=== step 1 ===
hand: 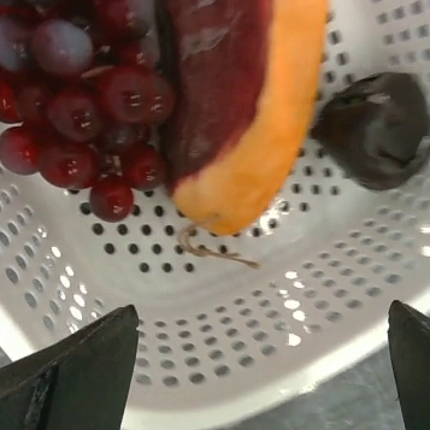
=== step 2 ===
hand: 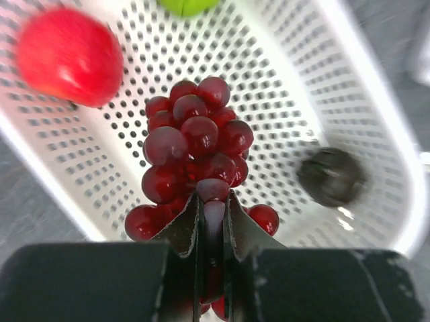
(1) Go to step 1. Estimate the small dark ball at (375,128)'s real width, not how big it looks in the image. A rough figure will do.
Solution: 0.05 m
